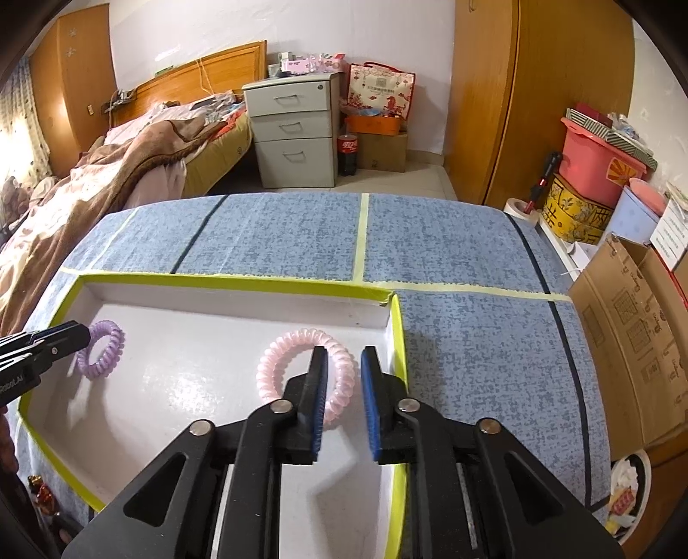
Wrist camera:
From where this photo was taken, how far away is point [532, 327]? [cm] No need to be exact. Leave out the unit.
15

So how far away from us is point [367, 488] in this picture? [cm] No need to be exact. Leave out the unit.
10

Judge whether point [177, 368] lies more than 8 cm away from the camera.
yep

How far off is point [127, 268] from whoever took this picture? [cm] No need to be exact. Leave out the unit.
20

